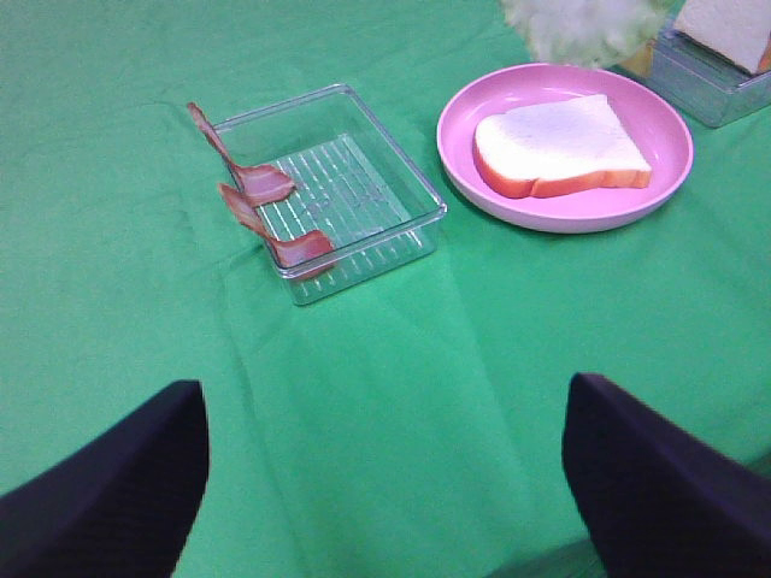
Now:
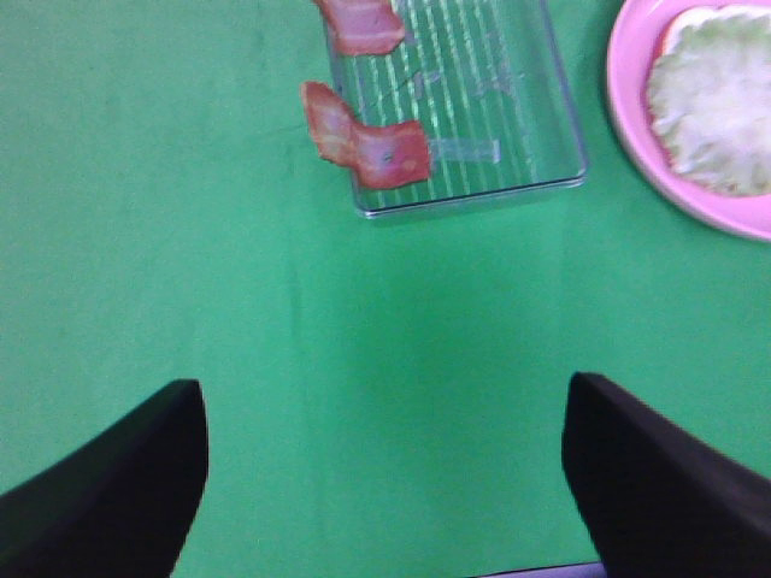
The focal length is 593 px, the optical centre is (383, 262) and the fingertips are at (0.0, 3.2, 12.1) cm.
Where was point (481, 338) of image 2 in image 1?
[413, 368]
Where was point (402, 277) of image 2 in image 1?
[333, 337]
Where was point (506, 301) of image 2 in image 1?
[425, 331]
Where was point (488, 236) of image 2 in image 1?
[396, 290]
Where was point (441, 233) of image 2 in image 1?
[356, 297]
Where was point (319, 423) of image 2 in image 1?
[285, 485]
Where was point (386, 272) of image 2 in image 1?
[318, 338]
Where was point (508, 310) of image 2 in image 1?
[430, 337]
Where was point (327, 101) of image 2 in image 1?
[239, 198]
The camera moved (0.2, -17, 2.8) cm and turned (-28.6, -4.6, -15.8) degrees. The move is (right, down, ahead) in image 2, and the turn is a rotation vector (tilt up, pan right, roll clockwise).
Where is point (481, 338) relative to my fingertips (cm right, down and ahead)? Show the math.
In image 1: (413, 368)
Lens distortion: small
Without the rotation = (413, 368) rotated by (28.6, 4.6, 15.8) degrees = (474, 79)
Disparity in y = 79 − 338 = -259 px
Pixels from centre = 79 − 262 = -183 px
Depth = (focal length × move down − pixels from centre × move ahead) ÷ disparity = (593 × (-17) − (-183) × 2.8) ÷ (-259) = (-10081 − (-512.4)) ÷ (-259) = -9568.6 ÷ (-259) = 36.9 cm
Right of the camera = (x − centre x) × depth ÷ focal length = (481 − 383) × 36.9 ÷ 593 = 6.1 cm
Down from the camera = (y − centre y) × depth ÷ focal length = (338 − 262) × 36.9 ÷ 593 = 4.7 cm
From the fingertips = (right, down, depth) − fingertips = (6.1, 4.7, 36.9) − (0.0, 3.2, 12.1) = (6.1, 1.5, 24.8) cm
Between the fingers? no
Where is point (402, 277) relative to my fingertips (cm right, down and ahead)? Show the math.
In image 1: (333, 337)
Lens distortion: small
Without the rotation = (333, 337) rotated by (28.6, 4.6, 15.8) degrees = (403, 23)
Disparity in y = 23 − 277 = -254 px
Pixels from centre = 23 − 262 = -239 px
Depth = (focal length × move down − pixels from centre × move ahead) ÷ disparity = (593 × (-17) − (-239) × 2.8) ÷ (-254) = (-10081 − (-669.2)) ÷ (-254) = -9411.8 ÷ (-254) = 37.1 cm
Right of the camera = (x − centre x) × depth ÷ focal length = (402 − 383) × 37.1 ÷ 593 = 1.2 cm
Down from the camera = (y − centre y) × depth ÷ focal length = (277 − 262) × 37.1 ÷ 593 = 0.9 cm
From the fingertips = (right, down, depth) − fingertips = (1.2, 0.9, 37.1) − (0.0, 3.2, 12.1) = (1.2, -2.3, 25.0) cm
Between the fingers? no
